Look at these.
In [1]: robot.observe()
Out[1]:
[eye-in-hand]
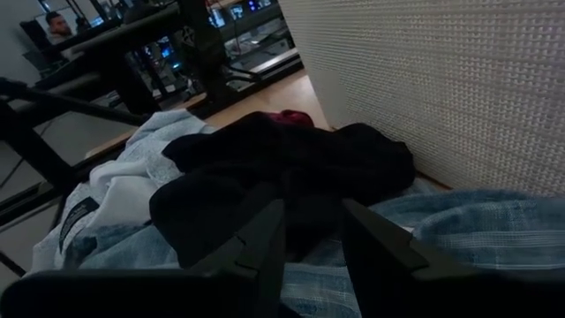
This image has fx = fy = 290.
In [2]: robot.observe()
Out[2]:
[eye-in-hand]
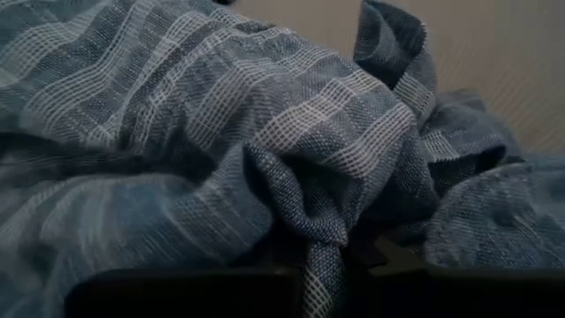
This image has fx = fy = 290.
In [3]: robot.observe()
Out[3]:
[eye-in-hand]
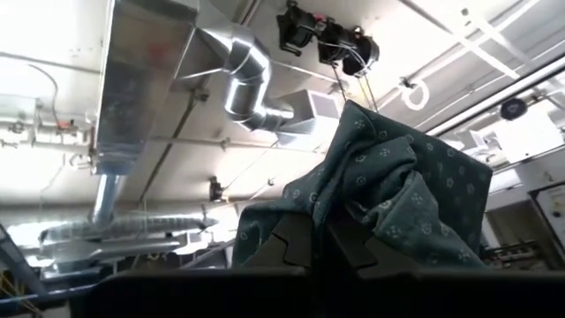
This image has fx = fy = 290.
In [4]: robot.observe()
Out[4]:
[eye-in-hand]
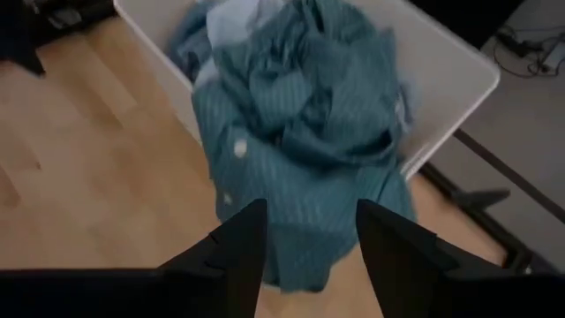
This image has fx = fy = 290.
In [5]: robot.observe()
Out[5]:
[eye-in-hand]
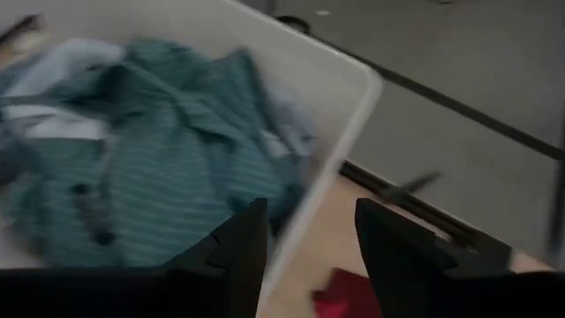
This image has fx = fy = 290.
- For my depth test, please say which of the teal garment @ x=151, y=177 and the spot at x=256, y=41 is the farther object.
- The spot at x=256, y=41
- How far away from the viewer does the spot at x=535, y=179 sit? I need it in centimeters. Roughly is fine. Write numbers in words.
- One hundred forty-five centimetres
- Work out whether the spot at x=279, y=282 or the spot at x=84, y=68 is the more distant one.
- The spot at x=279, y=282
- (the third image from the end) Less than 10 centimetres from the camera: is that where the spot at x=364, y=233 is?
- Yep
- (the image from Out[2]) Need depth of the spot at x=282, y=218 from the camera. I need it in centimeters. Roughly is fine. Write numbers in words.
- Eight centimetres
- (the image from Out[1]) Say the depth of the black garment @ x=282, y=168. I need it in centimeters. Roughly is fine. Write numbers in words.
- Twenty-one centimetres
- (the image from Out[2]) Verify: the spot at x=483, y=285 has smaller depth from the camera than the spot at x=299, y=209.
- Yep
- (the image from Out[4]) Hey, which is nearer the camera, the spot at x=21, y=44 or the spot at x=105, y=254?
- The spot at x=21, y=44
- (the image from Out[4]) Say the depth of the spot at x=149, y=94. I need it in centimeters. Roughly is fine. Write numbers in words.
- Fifty-three centimetres
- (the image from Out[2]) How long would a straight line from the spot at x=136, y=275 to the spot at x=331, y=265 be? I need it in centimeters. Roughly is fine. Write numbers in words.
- Five centimetres
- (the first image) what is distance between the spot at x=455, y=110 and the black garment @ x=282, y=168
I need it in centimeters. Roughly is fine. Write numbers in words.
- Fourteen centimetres
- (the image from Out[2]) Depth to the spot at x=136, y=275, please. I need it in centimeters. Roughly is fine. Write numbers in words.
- Three centimetres
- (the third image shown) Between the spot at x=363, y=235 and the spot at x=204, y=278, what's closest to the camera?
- The spot at x=204, y=278
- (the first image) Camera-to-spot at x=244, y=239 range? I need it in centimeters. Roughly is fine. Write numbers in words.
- Seven centimetres
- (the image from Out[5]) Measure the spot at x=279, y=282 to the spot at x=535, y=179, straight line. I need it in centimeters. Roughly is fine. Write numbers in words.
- One hundred sixty-six centimetres
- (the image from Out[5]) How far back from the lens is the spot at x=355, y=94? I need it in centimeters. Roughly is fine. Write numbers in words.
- Twenty-nine centimetres
